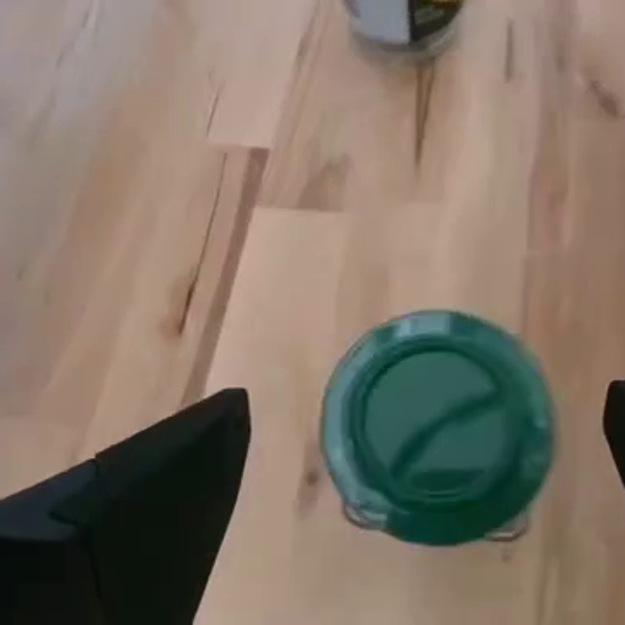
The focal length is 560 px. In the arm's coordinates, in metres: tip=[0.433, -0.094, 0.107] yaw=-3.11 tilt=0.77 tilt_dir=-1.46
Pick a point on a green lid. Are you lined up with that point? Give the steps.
Green lid: at (436, 401)
Where the gripper would land, going straight down: (429, 416)
Offset right in the picture ~ 0.002 m
Offset up in the picture ~ 0.001 m
Picture right, in the arm's axes = (cos(yaw), sin(yaw)) = (cos(-3.11), sin(-3.11)) = (-1.000, -0.032)
Picture up, in the arm's axes = (-sin(yaw), cos(yaw)) = (0.032, -1.000)
Move = offset right * picture right + offset up * picture up = 0.002 * (-1.000, -0.032) + 0.001 * (0.032, -1.000) = (-0.002, -0.001) m
Target = tip + move = (0.433, -0.094) + (-0.002, -0.001) = (0.431, -0.095) m
Length of the move = sqrt((-0.002)**2 + (-0.001)**2) = 0.002 m
Lined up (within 0.02 m)? 0.002 < 0.02, so yes
